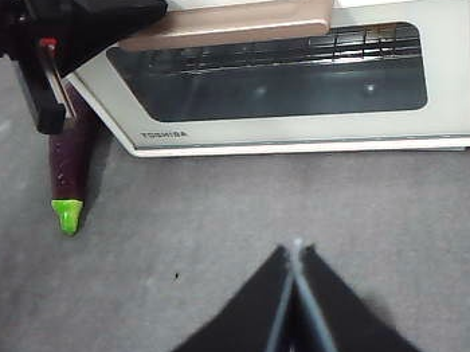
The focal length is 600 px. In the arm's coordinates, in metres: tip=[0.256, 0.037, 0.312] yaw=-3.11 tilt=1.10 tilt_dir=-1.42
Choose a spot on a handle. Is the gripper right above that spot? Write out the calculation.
Handle: pixel (293, 16)
Where the gripper would land: below the image
Error right in the image: about -0.024 m
Error up in the image: about 0.213 m
Image right, in the arm's axes = (cos(yaw), sin(yaw)) = (cos(-3.11), sin(-3.11)) = (-1.000, -0.032)
Image up, in the arm's axes = (-sin(yaw), cos(yaw)) = (0.032, -1.000)
Move = error right * image right + error up * image up = -0.024 * (-1.000, -0.032) + 0.213 * (0.032, -1.000) = (0.031, -0.212) m
Target = tip + move = (0.256, 0.037) + (0.031, -0.212) = (0.287, -0.175) m
Length of the move = sqrt(0.031^2 + (-0.212)^2) = 0.214 m
Lined up (within 0.02 m)? 0.214 >= 0.02, so no
